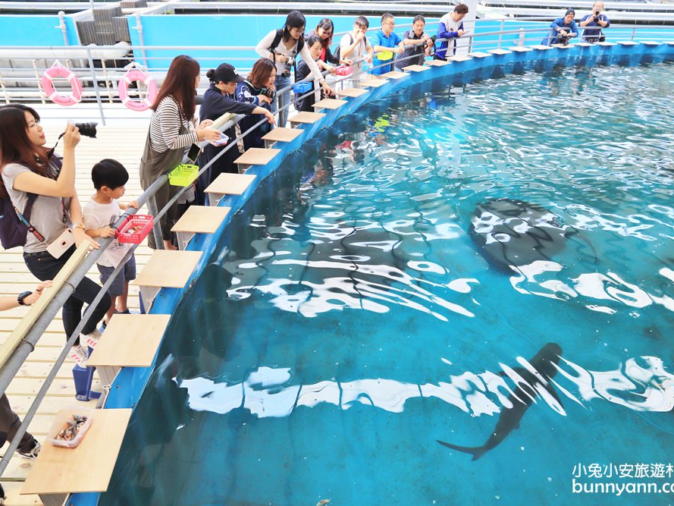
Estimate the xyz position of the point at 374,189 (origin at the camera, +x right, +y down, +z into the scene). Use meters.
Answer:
(0.54, -0.92, 6.62)

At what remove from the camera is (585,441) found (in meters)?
3.26

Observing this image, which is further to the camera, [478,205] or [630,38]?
[630,38]

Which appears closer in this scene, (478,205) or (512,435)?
(512,435)

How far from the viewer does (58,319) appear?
3932mm

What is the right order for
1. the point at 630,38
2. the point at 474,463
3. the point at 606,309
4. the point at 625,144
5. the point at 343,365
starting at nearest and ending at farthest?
the point at 474,463
the point at 343,365
the point at 606,309
the point at 625,144
the point at 630,38

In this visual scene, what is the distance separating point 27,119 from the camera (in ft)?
8.73

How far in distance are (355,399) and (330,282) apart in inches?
58.5

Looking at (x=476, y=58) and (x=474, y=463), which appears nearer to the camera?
(x=474, y=463)

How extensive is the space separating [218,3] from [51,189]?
1855 cm

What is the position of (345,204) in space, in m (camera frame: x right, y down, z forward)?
(0.11, -0.66, 6.18)

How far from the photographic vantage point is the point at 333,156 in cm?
769

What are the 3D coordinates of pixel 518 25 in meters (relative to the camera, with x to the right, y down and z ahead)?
(7.06, -8.86, 17.77)

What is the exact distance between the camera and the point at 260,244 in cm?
526

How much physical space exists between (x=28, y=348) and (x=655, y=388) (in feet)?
14.2

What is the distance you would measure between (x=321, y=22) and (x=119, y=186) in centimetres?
587

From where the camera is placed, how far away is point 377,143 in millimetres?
8293

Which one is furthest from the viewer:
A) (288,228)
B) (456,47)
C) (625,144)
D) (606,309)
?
(456,47)

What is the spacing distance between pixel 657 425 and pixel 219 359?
340 cm

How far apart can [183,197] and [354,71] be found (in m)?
6.52

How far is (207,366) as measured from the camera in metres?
3.69

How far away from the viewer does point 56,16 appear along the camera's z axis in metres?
16.3

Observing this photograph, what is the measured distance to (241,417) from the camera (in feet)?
10.8
